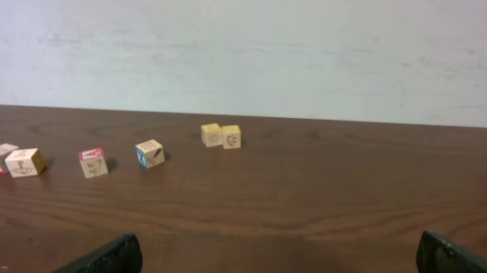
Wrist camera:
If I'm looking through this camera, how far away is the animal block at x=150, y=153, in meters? 0.411
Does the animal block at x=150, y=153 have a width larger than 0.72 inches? yep
